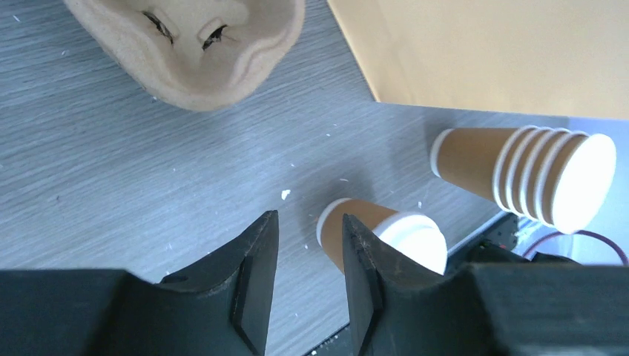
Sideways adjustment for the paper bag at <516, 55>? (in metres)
Right: 0.117 metres.
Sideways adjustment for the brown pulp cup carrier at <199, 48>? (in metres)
Left: 0.069 metres.
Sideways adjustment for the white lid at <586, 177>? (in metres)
Right: 0.233 metres.
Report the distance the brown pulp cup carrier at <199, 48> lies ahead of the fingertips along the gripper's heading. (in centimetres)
10.9 centimetres.
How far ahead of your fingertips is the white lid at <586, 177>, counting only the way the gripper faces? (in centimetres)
9.2 centimetres.
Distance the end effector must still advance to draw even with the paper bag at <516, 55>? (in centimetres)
8.8 centimetres.
